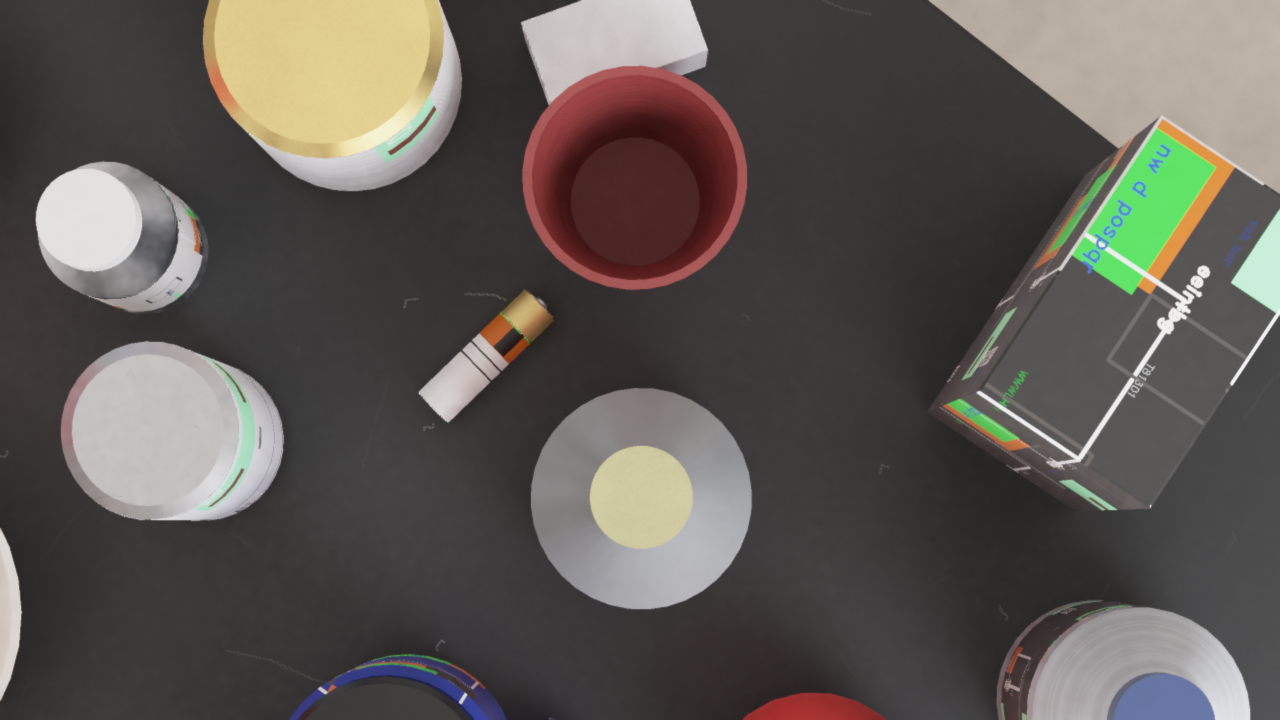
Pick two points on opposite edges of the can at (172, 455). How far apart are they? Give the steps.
True span ≈ 5.2 cm
Opposite edges: (172, 344), (172, 519)
Span in the image = 519 - 344 = 175 px
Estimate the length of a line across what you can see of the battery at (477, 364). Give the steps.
True span ≈ 5.1 cm
Opposite edges: (433, 407), (543, 301)
Span in the image = sqrt((543 - 433)^2 + (407 - 301)^2) = 153 px
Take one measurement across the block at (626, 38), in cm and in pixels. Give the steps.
True span ≈ 5.5 cm
Opposite edges: (532, 59), (697, 23)
Span in the image = sqrt((697 - 532)^2 + (59 - 23)^2) = 169 px
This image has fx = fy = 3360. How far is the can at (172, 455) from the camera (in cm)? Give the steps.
Depth = focal length * true span / span in the image = 3360 * 5.2 / 175 = 99.8 cm
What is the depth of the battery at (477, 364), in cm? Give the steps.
Depth = focal length * true span / span in the image = 3360 * 5.1 / 153 = 112.0 cm
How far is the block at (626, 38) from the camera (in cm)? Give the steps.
Depth = focal length * true span / span in the image = 3360 * 5.5 / 169 = 109.3 cm
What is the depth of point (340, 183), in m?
1.10
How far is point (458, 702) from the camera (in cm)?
102.7
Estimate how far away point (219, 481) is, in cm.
99.8
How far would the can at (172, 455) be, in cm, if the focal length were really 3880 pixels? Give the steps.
Depth = focal length * true span / span in the image = 3880 * 5.2 / 175 = 115.3 cm
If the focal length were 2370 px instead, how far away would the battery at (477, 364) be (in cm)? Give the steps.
Depth = focal length * true span / span in the image = 2370 * 5.1 / 153 = 79.0 cm
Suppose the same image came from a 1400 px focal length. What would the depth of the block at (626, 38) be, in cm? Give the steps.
Depth = focal length * true span / span in the image = 1400 * 5.5 / 169 = 45.6 cm
